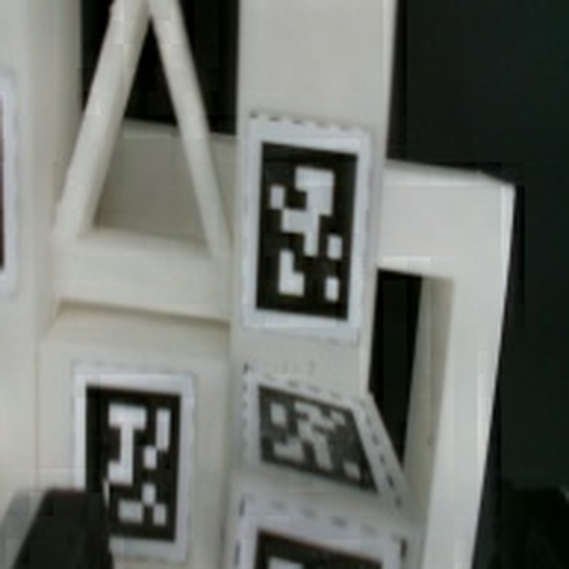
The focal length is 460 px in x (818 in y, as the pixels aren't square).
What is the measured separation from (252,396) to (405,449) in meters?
0.135

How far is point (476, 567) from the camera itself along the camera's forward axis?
0.221 metres

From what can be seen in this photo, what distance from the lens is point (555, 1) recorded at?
190mm

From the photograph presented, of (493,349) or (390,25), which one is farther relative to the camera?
(493,349)

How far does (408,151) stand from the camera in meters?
0.194

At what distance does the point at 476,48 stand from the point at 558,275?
6.8cm

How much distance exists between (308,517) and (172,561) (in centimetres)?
4.8

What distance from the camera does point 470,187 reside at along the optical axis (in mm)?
172

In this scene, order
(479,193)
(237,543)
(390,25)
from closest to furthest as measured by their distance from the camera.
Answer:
(237,543), (390,25), (479,193)

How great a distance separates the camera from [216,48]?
7.24 inches

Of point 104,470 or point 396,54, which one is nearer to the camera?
point 104,470

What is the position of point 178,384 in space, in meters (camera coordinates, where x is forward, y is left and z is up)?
(0.103, 0.024, -0.013)

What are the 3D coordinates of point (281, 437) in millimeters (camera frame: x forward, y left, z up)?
(86, 1, -16)

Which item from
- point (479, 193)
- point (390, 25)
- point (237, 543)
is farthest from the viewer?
point (479, 193)

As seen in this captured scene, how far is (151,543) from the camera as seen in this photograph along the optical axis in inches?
4.23

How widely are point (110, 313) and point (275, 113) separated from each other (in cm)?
4.7

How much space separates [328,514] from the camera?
0.074 metres

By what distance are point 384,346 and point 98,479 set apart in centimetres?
13.4

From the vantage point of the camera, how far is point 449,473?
0.187m

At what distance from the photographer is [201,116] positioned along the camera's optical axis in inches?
4.15

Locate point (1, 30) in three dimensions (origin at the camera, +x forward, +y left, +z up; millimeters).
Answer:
(90, 56, 28)

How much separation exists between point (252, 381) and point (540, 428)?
0.172m

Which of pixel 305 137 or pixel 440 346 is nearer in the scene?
pixel 305 137
